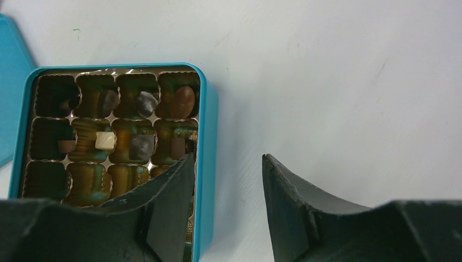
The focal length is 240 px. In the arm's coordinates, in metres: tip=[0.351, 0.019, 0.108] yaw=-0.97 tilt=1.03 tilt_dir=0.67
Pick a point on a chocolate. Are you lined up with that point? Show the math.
Chocolate: pixel (182, 103)
Going straight down, the gripper lands at: (240, 160)
Offset right in the picture ~ -0.056 m
Offset up in the picture ~ 0.056 m
Picture right, in the arm's axes = (cos(yaw), sin(yaw)) = (cos(-0.97), sin(-0.97)) = (0.565, -0.825)
Picture up, in the arm's axes = (-sin(yaw), cos(yaw)) = (0.825, 0.565)
Move = offset right * picture right + offset up * picture up = -0.056 * (0.565, -0.825) + 0.056 * (0.825, 0.565) = (0.015, 0.078) m
Goal = tip + move = (0.351, 0.019) + (0.015, 0.078) = (0.366, 0.097) m
Length of the move = sqrt(0.015**2 + 0.078**2) = 0.079 m
Lined up (within 0.02 m)? 0.079 >= 0.02, so no
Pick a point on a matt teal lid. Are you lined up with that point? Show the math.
Matt teal lid: pixel (16, 62)
Going straight down, the gripper lands at: (240, 160)
Offset right in the picture ~ -0.287 m
Offset up in the picture ~ 0.125 m
Picture right, in the arm's axes = (cos(yaw), sin(yaw)) = (cos(-0.97), sin(-0.97)) = (0.565, -0.825)
Picture up, in the arm's axes = (-sin(yaw), cos(yaw)) = (0.825, 0.565)
Move = offset right * picture right + offset up * picture up = -0.287 * (0.565, -0.825) + 0.125 * (0.825, 0.565) = (-0.059, 0.307) m
Goal = tip + move = (0.351, 0.019) + (-0.059, 0.307) = (0.292, 0.326) m
Length of the move = sqrt((-0.059)**2 + 0.307**2) = 0.313 m
Lined up (within 0.02 m)? 0.313 >= 0.02, so no
